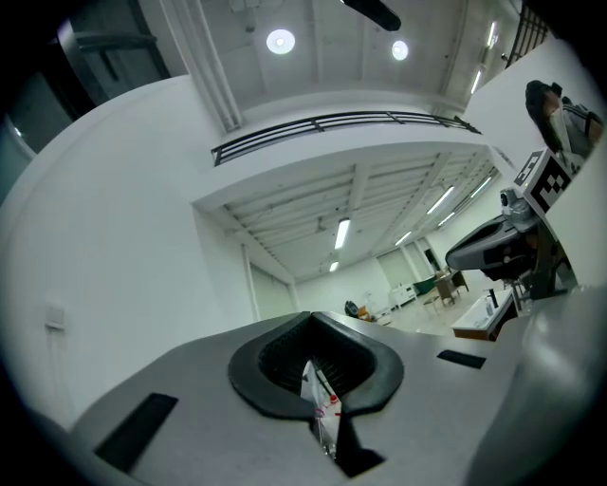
Depth reading at the point at column 292, row 221 in m? Format: JSON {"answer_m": 2.54}
Is the gap between the camera and the point at column 201, row 271 smaller than 0.7 metres? Format: JSON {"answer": false}
Depth reading at the point at column 384, row 286 in m? Format: JSON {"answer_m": 5.45}
The point at column 315, row 141 nearer to the lens than the point at column 297, row 244? Format: JSON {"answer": true}
Estimate how far the point at column 292, row 221 lies from the point at column 315, row 141 in the physical scene. Answer in m. Format: JSON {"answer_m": 1.43}
Please tell me whether the point at column 377, row 144 or the point at column 185, row 329 is farther from the camera. Format: JSON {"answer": "point at column 377, row 144"}
Give me the direct distance from the point at column 377, row 144 to the point at column 297, row 244. Answer in m. Format: JSON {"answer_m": 2.55}
The point at column 201, row 271 is how far from the point at column 185, row 329 in m? Format: JSON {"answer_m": 0.54}
